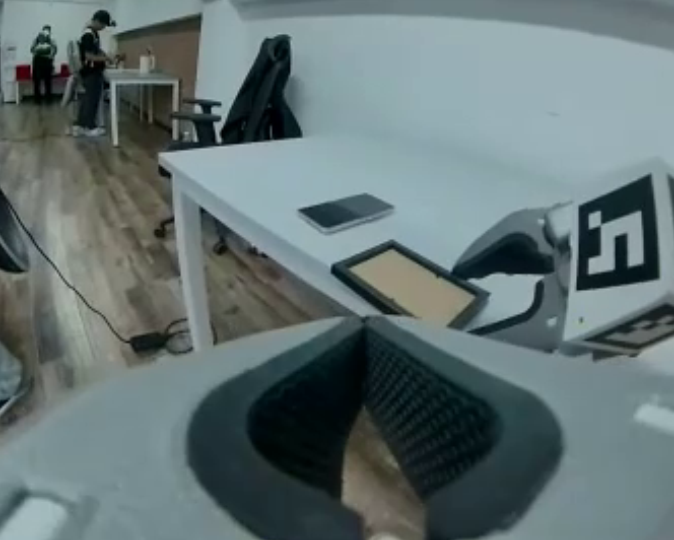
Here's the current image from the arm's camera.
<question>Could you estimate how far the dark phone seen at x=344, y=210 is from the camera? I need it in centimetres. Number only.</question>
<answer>50.3</answer>
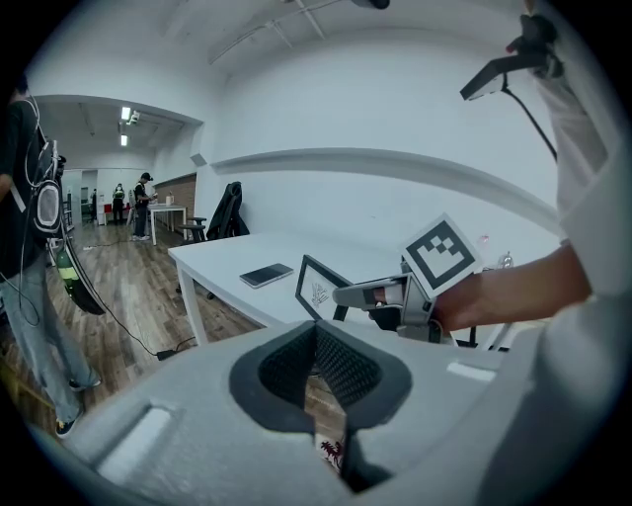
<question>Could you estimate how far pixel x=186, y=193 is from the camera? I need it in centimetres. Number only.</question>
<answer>267.9</answer>
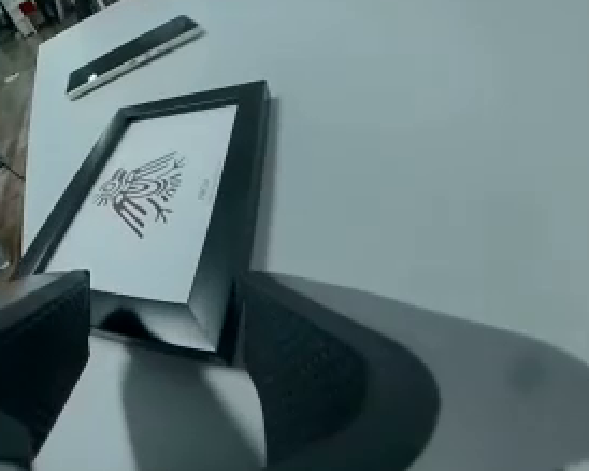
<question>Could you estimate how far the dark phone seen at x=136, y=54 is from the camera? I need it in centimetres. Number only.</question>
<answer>25.3</answer>
